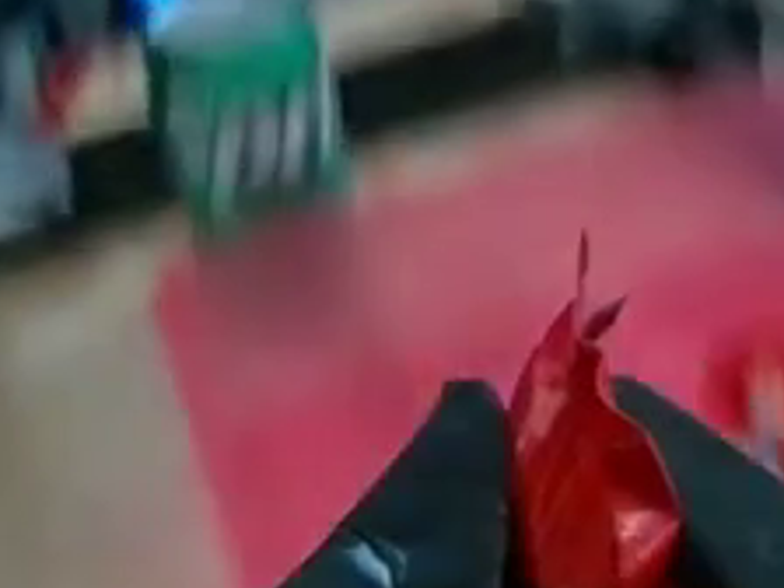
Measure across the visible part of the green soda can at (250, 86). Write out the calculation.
Real size ≈ 6.2 cm
Opposite edges: (151, 117), (325, 64)
Apparent size = √((325 - 151)² + (117 - 64)²) = 182 px
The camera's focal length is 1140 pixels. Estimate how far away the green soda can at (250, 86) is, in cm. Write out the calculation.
Distance from the camera = focal length × real size / apparent size = 1140 × 6.2 / 182 = 38.8 cm
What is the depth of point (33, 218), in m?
0.488
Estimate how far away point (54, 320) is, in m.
0.460
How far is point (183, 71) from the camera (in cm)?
37.8
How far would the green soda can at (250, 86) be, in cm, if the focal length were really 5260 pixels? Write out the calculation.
Distance from the camera = focal length × real size / apparent size = 5260 × 6.2 / 182 = 179.2 cm
